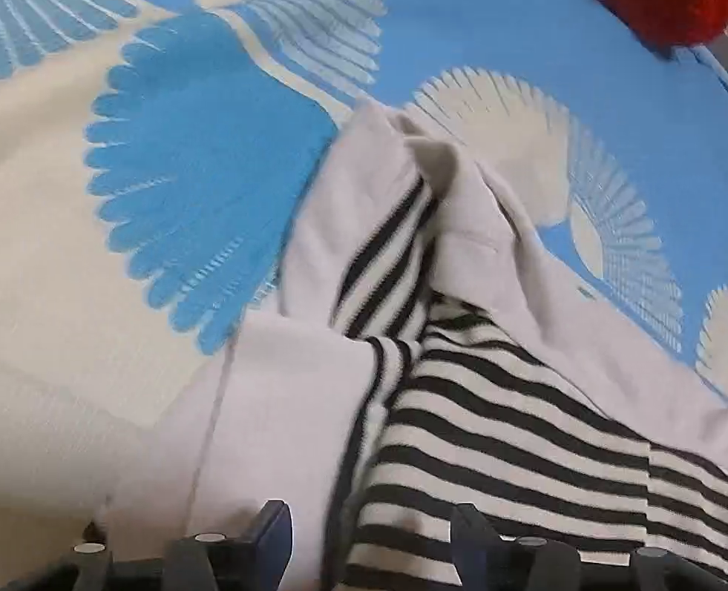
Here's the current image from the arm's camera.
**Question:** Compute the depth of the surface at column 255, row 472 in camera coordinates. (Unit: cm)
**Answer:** Close to 20.5 cm.

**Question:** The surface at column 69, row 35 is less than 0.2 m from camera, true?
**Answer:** No

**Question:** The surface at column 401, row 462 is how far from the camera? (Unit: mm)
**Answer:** Depth: 209 mm.

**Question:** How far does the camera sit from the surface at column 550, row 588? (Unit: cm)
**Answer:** Close to 7.7 cm.

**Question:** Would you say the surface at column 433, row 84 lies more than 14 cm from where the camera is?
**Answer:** Yes

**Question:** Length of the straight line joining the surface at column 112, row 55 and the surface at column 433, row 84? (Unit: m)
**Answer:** About 0.201 m, straight-line.

